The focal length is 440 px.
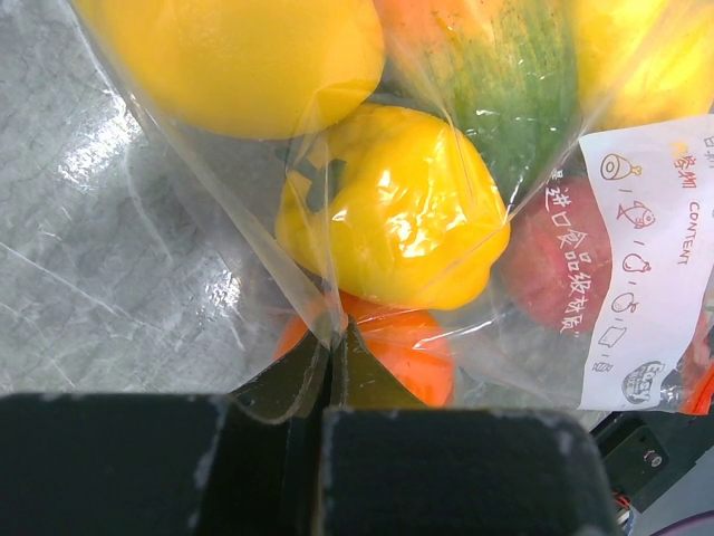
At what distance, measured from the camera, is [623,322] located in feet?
0.554

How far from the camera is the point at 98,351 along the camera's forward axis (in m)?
0.194

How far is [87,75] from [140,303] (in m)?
0.092

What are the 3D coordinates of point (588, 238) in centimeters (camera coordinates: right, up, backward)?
(8.7, 1.2, -16.3)

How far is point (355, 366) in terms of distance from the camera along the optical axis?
9.5 centimetres

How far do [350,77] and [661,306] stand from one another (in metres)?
0.143

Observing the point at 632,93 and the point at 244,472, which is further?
the point at 632,93

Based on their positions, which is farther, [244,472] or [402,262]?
[402,262]

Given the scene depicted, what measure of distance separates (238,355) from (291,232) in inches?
3.80

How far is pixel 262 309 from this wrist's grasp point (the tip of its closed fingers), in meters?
0.073

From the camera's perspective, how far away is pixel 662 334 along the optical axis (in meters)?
0.173

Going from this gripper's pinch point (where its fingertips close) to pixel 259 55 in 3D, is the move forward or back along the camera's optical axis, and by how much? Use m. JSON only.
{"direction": "back", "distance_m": 0.029}

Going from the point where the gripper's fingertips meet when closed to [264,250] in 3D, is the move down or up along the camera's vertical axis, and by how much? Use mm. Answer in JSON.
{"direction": "up", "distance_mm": 26}

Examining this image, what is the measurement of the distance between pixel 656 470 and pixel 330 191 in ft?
1.275

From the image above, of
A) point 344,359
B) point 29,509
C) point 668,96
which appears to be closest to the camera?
point 29,509

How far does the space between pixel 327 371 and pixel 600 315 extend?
12.5 centimetres

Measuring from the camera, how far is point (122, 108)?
163 mm

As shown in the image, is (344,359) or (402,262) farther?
(402,262)

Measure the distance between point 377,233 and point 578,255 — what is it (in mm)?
85

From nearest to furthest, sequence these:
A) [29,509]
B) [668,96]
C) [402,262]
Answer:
[29,509]
[402,262]
[668,96]

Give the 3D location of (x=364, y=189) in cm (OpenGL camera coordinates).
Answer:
(0.3, 2.4, -13.0)

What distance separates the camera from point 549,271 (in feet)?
0.566

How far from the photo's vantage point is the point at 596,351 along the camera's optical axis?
0.582ft

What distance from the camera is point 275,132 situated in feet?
0.454

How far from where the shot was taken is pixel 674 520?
402 millimetres

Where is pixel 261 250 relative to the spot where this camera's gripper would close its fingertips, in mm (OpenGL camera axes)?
(-35, 27, -43)

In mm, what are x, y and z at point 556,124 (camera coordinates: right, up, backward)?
(78, 57, -169)
